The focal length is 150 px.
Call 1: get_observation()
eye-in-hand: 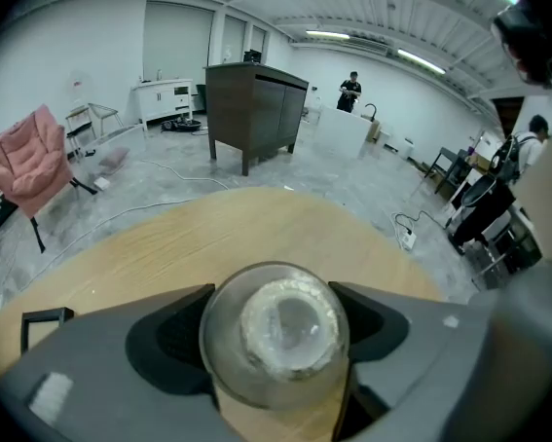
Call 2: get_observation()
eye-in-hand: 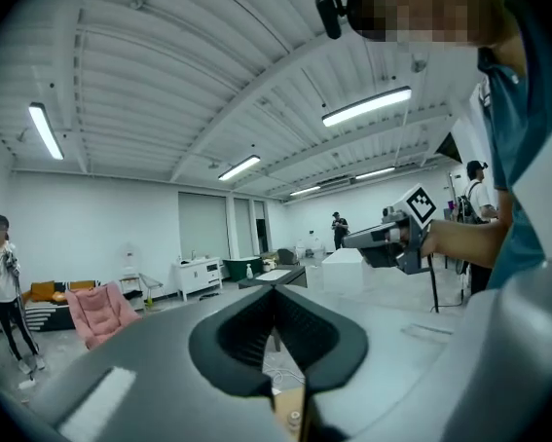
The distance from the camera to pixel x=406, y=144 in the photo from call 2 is 109.0 inches.
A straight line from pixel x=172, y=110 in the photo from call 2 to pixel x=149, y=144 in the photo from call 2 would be 35.6 inches long.
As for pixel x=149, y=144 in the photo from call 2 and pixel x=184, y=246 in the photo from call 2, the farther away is pixel x=184, y=246 in the photo from call 2.
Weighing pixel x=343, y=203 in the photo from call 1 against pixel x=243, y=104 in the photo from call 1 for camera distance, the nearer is pixel x=243, y=104 in the photo from call 1.
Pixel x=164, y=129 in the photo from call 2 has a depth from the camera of 65.1 inches.
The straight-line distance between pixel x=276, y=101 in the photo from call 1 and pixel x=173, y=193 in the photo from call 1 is 38.1 inches.
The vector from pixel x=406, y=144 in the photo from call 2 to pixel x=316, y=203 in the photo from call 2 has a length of 143.9 inches.
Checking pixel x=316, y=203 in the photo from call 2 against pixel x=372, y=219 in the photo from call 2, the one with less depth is pixel x=372, y=219 in the photo from call 2.
